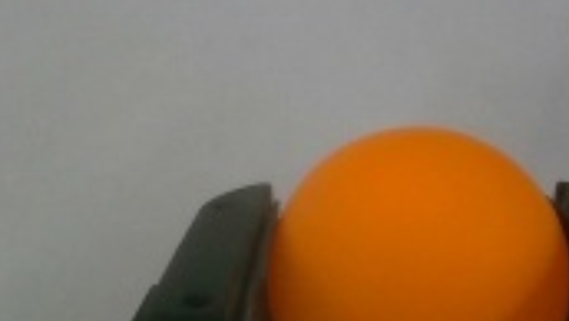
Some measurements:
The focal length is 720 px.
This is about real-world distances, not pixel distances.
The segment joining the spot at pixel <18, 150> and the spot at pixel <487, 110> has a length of 0.11m.
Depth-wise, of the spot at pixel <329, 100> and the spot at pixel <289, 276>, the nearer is the spot at pixel <289, 276>.
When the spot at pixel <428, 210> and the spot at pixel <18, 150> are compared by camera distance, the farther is the spot at pixel <18, 150>.
